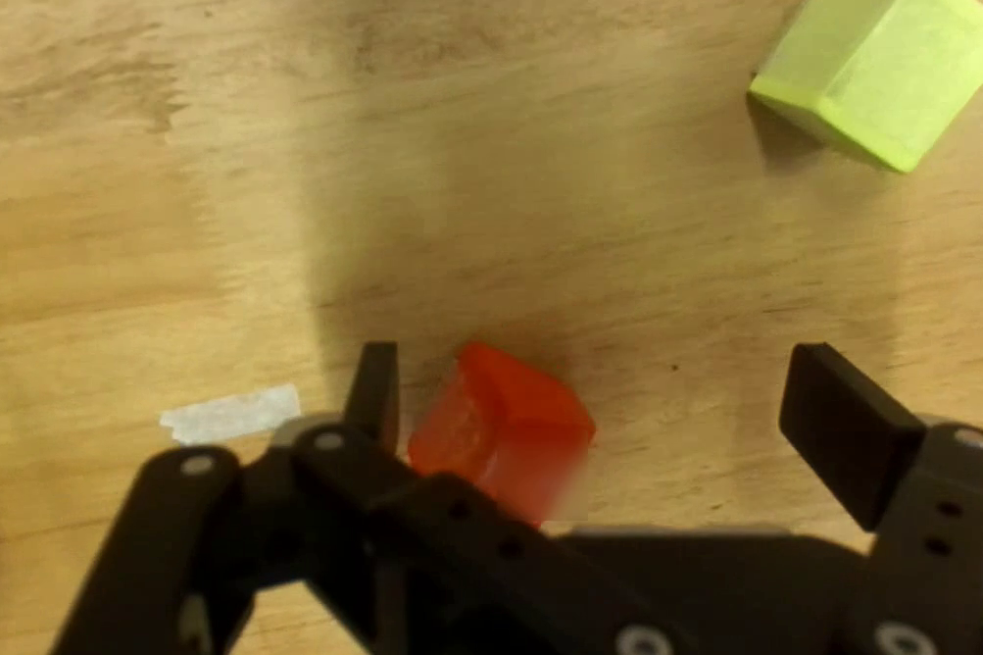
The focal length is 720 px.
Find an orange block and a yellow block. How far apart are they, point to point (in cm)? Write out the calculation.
Orange block: pixel (525, 402), depth ≈ 17.2 cm
Yellow block: pixel (899, 69), depth ≈ 15.4 cm
Gap across the image ≈ 10.8 cm
Depth gap = 17.2 - 15.4 = 1.8 cm
Straight-line distance = √(gap across the image² + depth gap²) = √(10.8² + 1.8²) = 10.9 cm
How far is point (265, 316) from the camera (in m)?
0.200
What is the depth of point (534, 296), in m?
0.199
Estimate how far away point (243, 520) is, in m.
0.108
